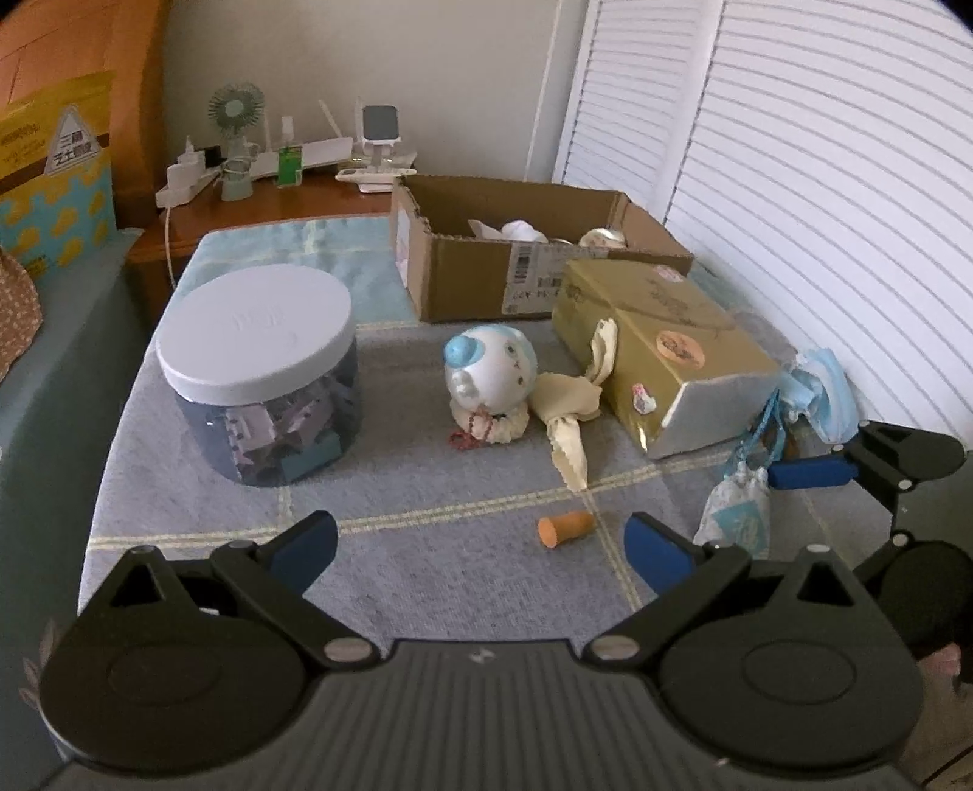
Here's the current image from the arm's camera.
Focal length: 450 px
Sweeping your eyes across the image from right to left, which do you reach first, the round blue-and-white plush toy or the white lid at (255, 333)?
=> The round blue-and-white plush toy.
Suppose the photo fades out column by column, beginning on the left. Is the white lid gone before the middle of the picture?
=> Yes.
